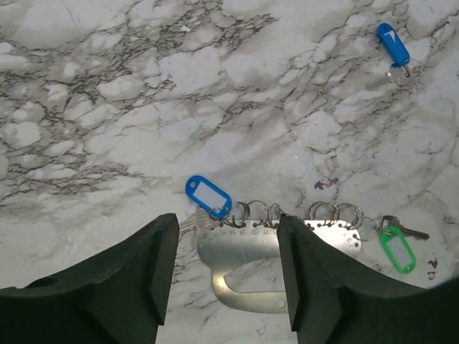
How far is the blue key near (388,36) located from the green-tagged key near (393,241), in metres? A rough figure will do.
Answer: 0.21 meters
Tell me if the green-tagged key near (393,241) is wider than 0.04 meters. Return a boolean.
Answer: false
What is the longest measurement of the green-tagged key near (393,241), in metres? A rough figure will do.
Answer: 0.05 meters
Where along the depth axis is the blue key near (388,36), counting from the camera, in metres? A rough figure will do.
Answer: 0.32 meters
